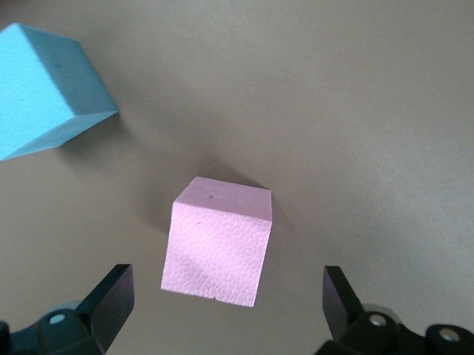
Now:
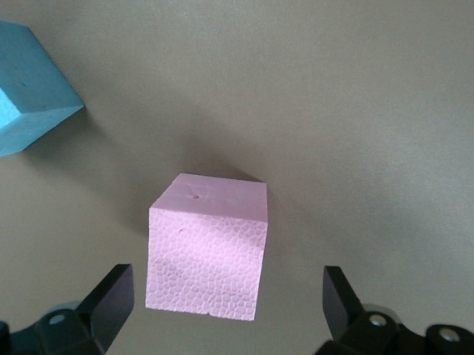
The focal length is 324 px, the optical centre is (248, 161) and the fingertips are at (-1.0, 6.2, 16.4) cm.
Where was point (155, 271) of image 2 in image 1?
[172, 257]
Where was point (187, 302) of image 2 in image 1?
[197, 286]
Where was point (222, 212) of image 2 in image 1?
[233, 210]
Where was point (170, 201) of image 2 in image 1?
[189, 198]
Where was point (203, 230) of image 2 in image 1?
[217, 224]
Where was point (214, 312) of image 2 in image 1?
[219, 297]
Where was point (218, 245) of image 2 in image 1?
[228, 238]
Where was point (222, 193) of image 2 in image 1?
[232, 195]
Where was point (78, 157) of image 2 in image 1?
[108, 156]
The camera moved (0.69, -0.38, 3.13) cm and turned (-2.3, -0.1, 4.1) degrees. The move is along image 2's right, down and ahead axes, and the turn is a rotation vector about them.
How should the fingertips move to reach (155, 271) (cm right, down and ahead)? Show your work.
In image 1: (172, 257)
Lens distortion: small
Without the rotation = (172, 257) rotated by (2.3, 0.1, -4.1) degrees = (180, 248)
Disparity in x = 180 - 155 = 25 px
Pixels from centre = 180 - 248 = -68 px
Depth = (focal length × move right - pixels from centre × move ahead) / disparity = (324 × 0.69 - (-68) × 3.13) / 25 = (223.56 - (-212.84)) / 25 = 436.4 / 25 = 17.5 cm
Right of the camera = (x - centre x) × depth / focal length = (155 - 248) × 17.5 / 324 = -5.0 cm
Down from the camera = (y - centre y) × depth / focal length = (271 - 161) × 17.5 / 324 = 5.9 cm
Offset = (right, down, depth) - fingertips = (-5.0, 5.9, 17.5) - (-1.0, 6.2, 16.4) = (-4.0, -0.3, 1.1) cm
If I closed now, would that point be between the fingertips? maybe
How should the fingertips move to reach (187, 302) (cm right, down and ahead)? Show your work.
In image 1: (197, 286)
Lens distortion: small
Without the rotation = (197, 286) rotated by (2.3, 0.1, -4.1) degrees = (207, 274)
Disparity in y = 274 - 302 = -28 px
Pixels from centre = 274 - 161 = 113 px
Depth = (focal length × move down - pixels from centre × move ahead) / disparity = (324 × (-0.38) - 113 × 3.13) / (-28) = (-123.12 - 353.69) / (-28) = -476.81 / (-28) = 17.0 cm
Right of the camera = (x - centre x) × depth / focal length = (187 - 248) × 17.0 / 324 = -3.2 cm
Down from the camera = (y - centre y) × depth / focal length = (302 - 161) × 17.0 / 324 = 7.4 cm
Offset = (right, down, depth) - fingertips = (-3.2, 7.4, 17.0) - (-1.0, 6.2, 16.4) = (-2.2, 1.2, 0.6) cm
If I closed now, would that point be between the fingertips? maybe
